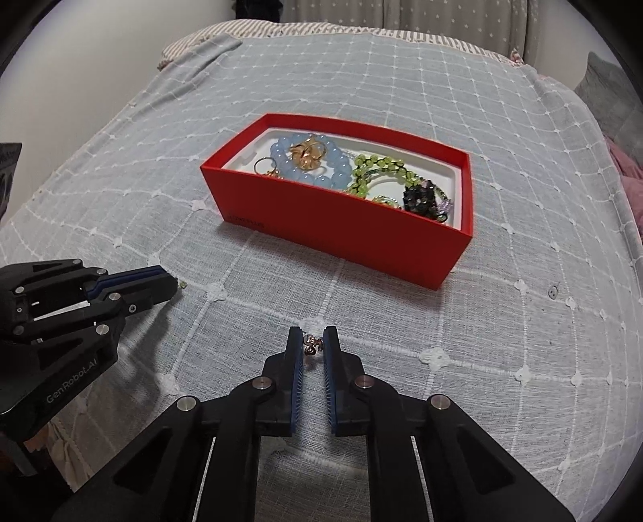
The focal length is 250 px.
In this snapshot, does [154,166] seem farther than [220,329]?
Yes

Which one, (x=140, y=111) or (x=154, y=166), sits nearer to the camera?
(x=154, y=166)

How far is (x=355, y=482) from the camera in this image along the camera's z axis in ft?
0.303

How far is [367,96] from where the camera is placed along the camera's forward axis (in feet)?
1.207

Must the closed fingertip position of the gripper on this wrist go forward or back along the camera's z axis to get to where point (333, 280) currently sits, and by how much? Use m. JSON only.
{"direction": "forward", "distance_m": 0.034}

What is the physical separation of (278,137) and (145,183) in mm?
194

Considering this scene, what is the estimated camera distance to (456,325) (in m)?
0.138

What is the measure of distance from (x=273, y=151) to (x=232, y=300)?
0.117m

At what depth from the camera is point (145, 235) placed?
197 mm

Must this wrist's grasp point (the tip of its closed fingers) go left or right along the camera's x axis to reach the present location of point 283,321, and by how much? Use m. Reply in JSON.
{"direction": "left", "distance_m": 0.019}

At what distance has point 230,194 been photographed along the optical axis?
0.546ft

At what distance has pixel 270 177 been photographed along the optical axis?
138 mm

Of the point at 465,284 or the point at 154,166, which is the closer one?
the point at 465,284

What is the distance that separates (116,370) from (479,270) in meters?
0.282

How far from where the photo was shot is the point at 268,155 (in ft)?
0.589

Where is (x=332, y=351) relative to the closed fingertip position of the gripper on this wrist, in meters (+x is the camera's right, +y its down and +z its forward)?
(0.007, -0.003, -0.029)

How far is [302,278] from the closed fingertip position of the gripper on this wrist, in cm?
4.9

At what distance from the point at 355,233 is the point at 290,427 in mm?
112

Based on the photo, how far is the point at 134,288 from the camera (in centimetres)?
11.3

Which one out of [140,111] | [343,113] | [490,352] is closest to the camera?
[490,352]

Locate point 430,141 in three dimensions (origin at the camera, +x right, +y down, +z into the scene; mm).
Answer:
(91, -101, 158)

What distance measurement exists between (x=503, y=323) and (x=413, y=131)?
0.277 meters

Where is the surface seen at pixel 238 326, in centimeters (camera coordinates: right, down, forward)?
(-4.7, 3.4, 14.7)

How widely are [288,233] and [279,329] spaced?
0.070 metres

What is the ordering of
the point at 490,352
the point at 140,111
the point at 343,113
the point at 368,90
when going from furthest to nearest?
the point at 140,111 → the point at 368,90 → the point at 343,113 → the point at 490,352

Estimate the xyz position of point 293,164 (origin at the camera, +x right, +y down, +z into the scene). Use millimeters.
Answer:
(-14, -78, 168)

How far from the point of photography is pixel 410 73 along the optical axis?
0.441m
